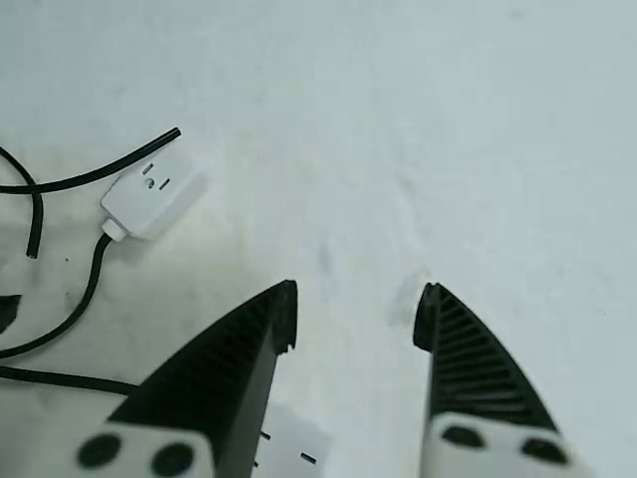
Q: What is the distance between the camera and the point at (x=475, y=275)?
A: 8.9 in
Q: What is the distance between the camera and the point at (x=347, y=224)?
A: 9.1 in
Q: What is the distance between the camera and the point at (x=225, y=375)?
A: 3.7 in
